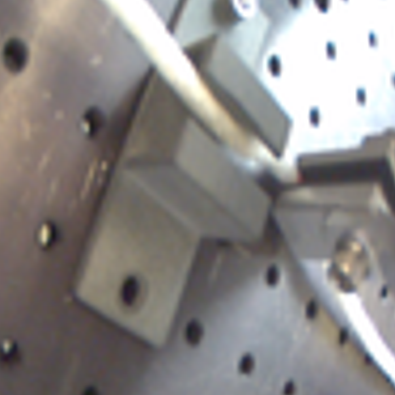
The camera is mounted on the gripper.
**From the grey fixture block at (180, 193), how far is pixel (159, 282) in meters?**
0.023

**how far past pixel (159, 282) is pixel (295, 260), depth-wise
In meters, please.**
0.038

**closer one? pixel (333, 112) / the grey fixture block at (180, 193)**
grey fixture block at (180, 193)

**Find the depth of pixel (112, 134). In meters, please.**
0.118

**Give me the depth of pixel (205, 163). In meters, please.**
0.100

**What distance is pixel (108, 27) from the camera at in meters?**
0.116

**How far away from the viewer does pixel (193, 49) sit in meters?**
0.110

